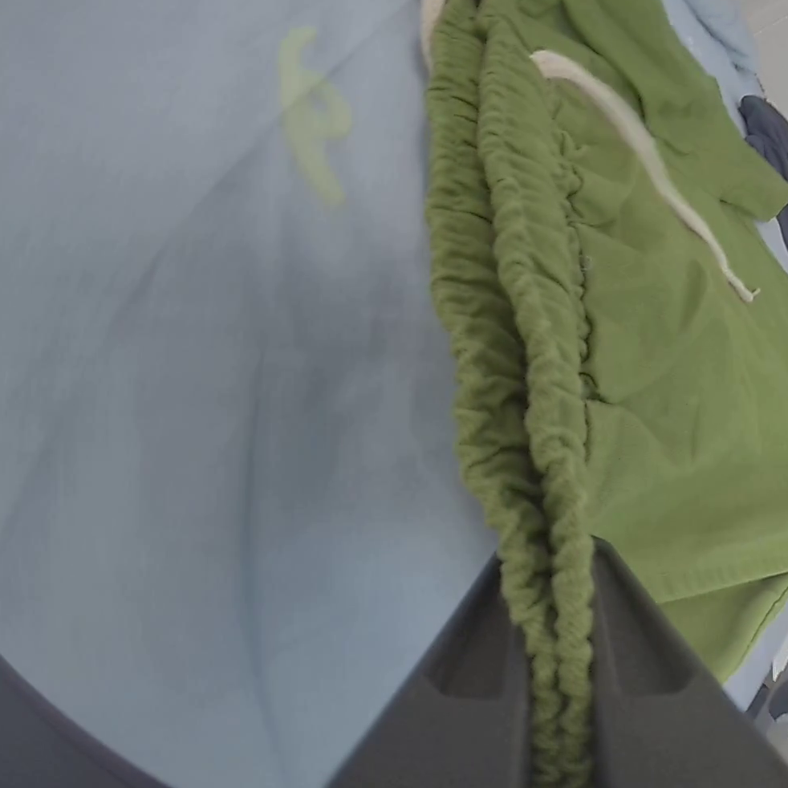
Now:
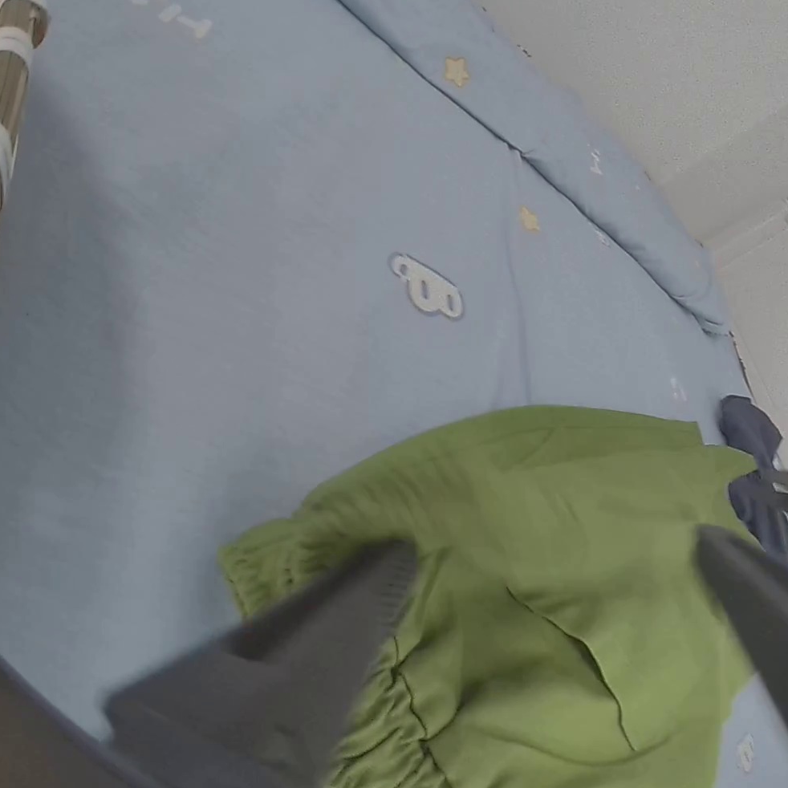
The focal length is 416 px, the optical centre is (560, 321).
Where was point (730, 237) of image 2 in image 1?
[766, 4]
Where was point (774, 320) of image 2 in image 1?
out of view
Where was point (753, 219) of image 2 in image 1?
out of view
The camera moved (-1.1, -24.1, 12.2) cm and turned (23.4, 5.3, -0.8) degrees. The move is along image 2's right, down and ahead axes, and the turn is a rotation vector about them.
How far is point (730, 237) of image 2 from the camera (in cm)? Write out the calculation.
Match in image 1: (766, 4)
Lens distortion: too large to triangulate
Depth by eye ≈ 147.4 cm
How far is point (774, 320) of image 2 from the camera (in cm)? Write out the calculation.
Match in image 1: out of view, so can't triangulate
Depth by eye ≈ 124.7 cm
